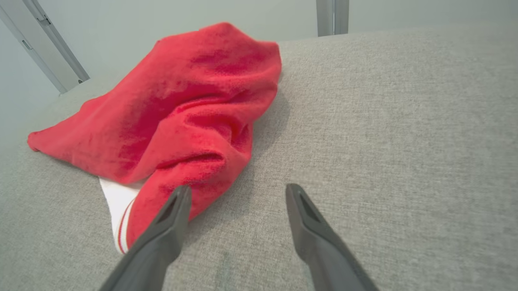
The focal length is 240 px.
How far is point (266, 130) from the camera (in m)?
0.20
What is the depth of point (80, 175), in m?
0.24
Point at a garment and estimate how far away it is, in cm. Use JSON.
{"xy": [164, 130], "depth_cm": 14.6}
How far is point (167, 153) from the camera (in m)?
0.14
